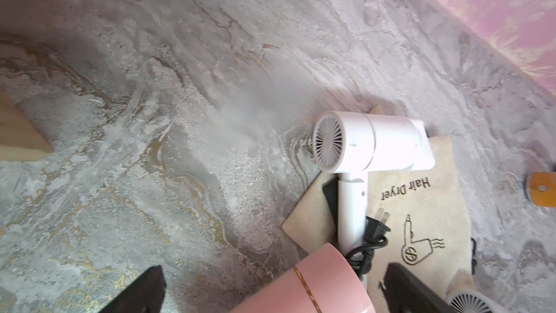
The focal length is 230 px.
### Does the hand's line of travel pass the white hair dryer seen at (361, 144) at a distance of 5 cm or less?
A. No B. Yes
A.

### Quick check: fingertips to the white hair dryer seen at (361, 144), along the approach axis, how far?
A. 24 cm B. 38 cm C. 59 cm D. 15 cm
D.

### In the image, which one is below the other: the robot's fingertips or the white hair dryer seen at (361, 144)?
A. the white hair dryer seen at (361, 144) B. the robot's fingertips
B.

